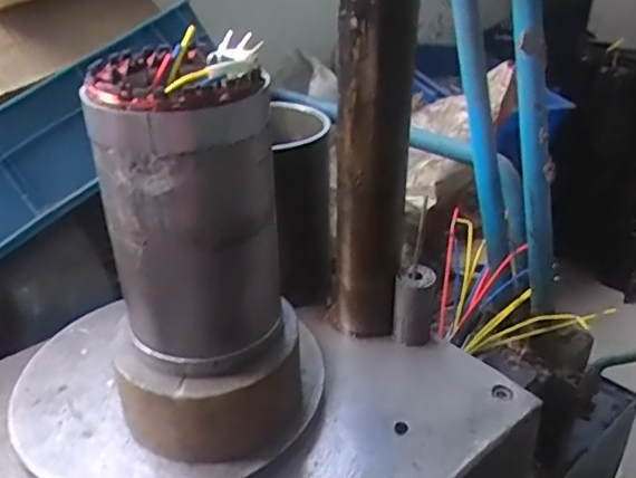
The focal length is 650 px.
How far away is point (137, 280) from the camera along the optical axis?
454 millimetres

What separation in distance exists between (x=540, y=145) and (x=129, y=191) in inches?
16.12

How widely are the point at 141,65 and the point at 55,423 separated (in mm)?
292

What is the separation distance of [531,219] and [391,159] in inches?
8.18

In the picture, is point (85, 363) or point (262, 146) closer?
point (262, 146)

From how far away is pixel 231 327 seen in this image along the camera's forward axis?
0.485 metres

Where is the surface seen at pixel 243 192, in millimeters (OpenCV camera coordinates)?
(-48, -30, 419)

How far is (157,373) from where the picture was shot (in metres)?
0.478

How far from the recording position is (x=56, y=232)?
70.2 cm

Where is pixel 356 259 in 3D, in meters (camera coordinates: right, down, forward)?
(0.036, 0.019, 0.612)

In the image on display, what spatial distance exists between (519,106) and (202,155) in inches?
15.10

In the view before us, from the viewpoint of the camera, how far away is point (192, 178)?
0.399m

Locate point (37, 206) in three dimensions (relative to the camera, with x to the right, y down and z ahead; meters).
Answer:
(-0.294, -0.034, 0.683)

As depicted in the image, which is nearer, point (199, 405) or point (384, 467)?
point (199, 405)

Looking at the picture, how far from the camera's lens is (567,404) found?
0.723 meters

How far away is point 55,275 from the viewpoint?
0.719m

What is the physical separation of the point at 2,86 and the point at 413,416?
1.689 feet

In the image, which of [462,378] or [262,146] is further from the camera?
[462,378]

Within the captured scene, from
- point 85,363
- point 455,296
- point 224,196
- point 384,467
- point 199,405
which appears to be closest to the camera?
point 224,196

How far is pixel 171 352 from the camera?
18.61 inches

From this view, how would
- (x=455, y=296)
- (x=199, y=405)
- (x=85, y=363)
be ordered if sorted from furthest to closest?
(x=455, y=296) → (x=85, y=363) → (x=199, y=405)

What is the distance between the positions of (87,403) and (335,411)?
8.25 inches

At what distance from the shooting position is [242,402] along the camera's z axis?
473 mm
